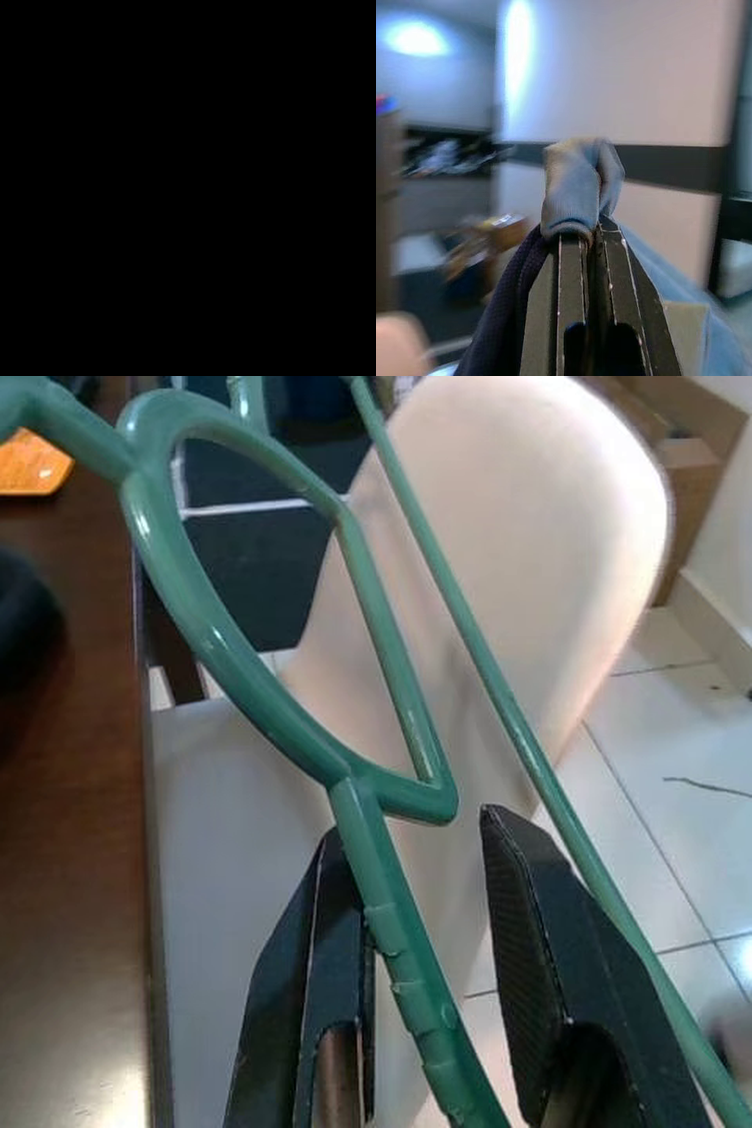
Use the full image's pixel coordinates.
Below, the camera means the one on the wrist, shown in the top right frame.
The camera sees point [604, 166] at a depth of 5.0in.
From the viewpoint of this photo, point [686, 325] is 3.5in away.
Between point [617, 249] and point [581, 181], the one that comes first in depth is point [617, 249].
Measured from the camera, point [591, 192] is 4.1in away.
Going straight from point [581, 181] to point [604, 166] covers 1.0in.
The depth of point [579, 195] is 4.0in.
